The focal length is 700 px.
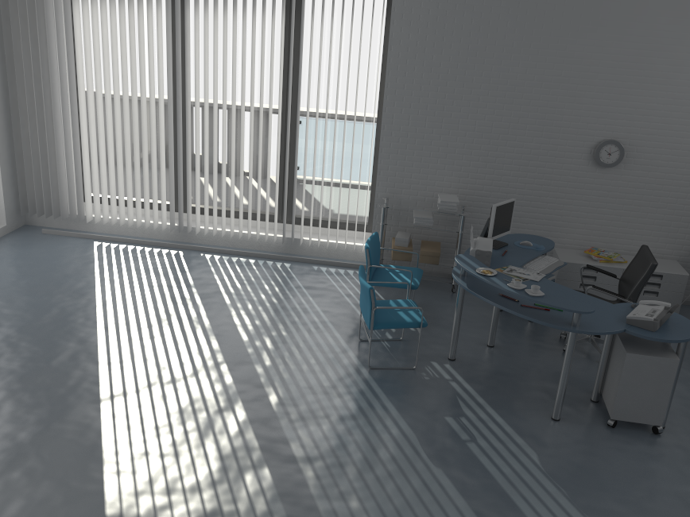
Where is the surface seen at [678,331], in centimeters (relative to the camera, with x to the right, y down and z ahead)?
(231, 51, 490)

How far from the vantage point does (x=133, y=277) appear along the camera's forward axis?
23.3ft

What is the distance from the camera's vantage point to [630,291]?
19.1 ft

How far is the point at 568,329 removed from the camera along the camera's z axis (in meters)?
4.83

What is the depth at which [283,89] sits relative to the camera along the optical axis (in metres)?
7.78

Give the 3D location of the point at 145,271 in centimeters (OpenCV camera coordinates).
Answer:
(-207, 13, 727)

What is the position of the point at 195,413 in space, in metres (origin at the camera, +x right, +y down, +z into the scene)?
(-1.04, 1.08, 4.87)

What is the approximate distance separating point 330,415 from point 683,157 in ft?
14.8

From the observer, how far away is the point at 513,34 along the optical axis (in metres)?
6.82

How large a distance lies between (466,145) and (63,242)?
4.56 m

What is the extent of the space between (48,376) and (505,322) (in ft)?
13.2

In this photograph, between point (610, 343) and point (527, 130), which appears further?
point (527, 130)

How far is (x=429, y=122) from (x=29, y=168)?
4569mm

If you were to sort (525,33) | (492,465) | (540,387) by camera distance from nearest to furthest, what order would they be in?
(492,465), (540,387), (525,33)

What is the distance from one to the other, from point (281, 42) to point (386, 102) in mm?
1228

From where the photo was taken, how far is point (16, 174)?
8.10 meters

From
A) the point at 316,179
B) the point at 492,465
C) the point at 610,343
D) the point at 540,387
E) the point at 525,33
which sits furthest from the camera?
the point at 316,179

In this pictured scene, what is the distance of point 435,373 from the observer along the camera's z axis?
18.6 feet

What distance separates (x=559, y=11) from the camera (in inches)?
264

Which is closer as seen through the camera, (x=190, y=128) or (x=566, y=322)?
(x=566, y=322)

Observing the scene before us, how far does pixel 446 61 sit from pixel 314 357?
3257mm

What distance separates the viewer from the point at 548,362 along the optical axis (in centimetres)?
598

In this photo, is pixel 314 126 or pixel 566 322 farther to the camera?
pixel 314 126
